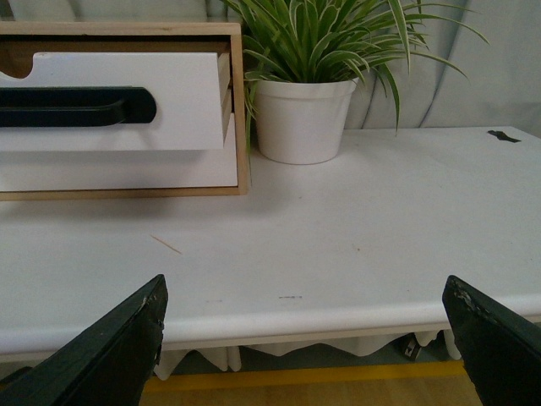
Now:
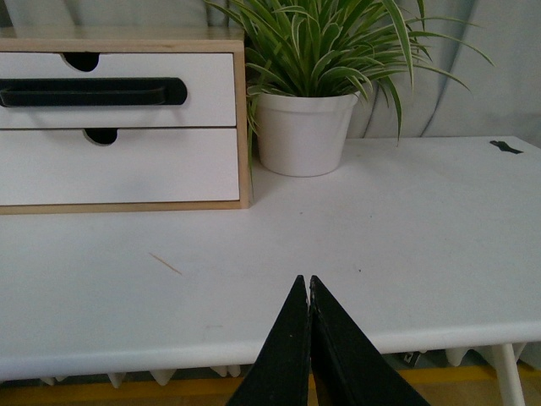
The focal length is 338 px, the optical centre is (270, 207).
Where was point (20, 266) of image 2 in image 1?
[21, 247]
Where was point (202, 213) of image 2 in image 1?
[201, 198]
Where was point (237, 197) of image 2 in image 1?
[236, 183]
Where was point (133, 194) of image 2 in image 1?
[133, 180]
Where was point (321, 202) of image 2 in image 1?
[320, 187]
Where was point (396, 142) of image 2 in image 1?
[394, 132]
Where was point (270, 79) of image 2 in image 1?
[268, 67]
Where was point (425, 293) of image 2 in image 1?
[423, 270]
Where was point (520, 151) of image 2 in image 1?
[518, 140]
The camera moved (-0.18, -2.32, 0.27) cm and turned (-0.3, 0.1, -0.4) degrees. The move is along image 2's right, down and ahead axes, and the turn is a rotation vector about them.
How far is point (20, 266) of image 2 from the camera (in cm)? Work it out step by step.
Match in image 1: (21, 247)
Lens distortion: small
Without the rotation = (21, 247) rotated by (0.3, -0.1, 0.4) degrees = (20, 244)
Parallax in y = 244 - 266 = -22 px
Pixels from centre = 244 - 207 = 37 px
Depth = (focal length * move down - pixels from centre * move ahead) / parallax = (338 * (-2.32) - 37 * 0.27) / (-22) = (-784.16 - 9.99) / (-22) = -794.15 / (-22) = 36.1 cm
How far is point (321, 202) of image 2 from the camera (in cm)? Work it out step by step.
Match in image 1: (320, 187)
Lens distortion: small
Without the rotation = (320, 187) rotated by (0.3, -0.1, 0.4) degrees = (320, 186)
Parallax in y = 186 - 202 = -16 px
Pixels from centre = 186 - 207 = -21 px
Depth = (focal length * move down - pixels from centre * move ahead) / parallax = (338 * (-2.32) - (-21) * 0.27) / (-16) = (-784.16 - (-5.67)) / (-16) = -778.49 / (-16) = 48.7 cm
